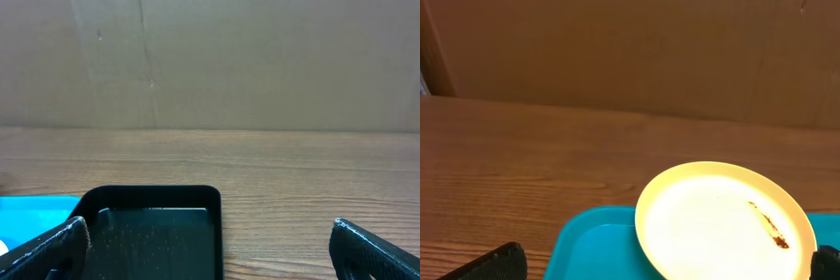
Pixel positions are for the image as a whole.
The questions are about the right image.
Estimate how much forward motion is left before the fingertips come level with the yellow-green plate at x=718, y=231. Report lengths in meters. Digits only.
0.184
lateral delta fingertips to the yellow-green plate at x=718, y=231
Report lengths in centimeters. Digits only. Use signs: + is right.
5.4
